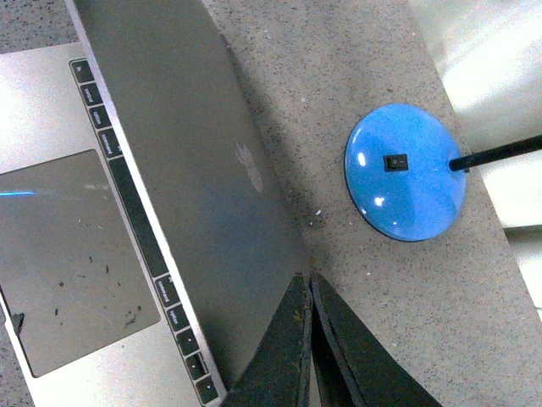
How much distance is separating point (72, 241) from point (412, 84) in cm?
35.9

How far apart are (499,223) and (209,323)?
0.389 metres

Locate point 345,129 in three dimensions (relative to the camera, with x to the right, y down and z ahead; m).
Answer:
(0.073, -0.077, 0.331)

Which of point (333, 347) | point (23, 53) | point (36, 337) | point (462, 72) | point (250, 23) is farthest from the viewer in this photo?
point (462, 72)

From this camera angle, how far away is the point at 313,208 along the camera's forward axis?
1.004ft

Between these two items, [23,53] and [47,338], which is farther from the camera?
[23,53]

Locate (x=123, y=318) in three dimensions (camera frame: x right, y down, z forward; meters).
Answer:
(-0.105, 0.079, 0.238)

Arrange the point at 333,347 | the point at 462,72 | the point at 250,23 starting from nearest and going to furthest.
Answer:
the point at 333,347
the point at 250,23
the point at 462,72

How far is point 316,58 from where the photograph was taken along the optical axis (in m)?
0.334

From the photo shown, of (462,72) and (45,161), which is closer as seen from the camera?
(45,161)

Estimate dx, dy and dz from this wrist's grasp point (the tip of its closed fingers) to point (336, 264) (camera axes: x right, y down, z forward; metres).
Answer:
(0.051, 0.028, 0.203)

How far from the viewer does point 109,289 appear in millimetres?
239

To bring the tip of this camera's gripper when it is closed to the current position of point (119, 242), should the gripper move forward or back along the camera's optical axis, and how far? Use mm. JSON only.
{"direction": "forward", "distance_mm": 145}

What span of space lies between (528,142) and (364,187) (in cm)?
12.9

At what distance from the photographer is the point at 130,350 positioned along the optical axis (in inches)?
9.32

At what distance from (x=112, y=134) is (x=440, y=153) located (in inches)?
11.64

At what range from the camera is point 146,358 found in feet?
0.783

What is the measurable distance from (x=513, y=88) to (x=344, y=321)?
0.362m

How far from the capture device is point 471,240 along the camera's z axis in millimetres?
357

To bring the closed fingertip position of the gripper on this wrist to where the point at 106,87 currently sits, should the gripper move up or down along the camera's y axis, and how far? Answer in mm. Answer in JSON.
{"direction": "up", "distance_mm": 56}

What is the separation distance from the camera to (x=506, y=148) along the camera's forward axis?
0.901 feet

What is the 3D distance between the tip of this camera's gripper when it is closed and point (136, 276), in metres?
0.182

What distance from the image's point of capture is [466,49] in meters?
0.367

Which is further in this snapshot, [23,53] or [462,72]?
[462,72]

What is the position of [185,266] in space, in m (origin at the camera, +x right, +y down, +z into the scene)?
(-0.025, 0.017, 0.096)

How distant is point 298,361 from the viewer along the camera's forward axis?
0.065m
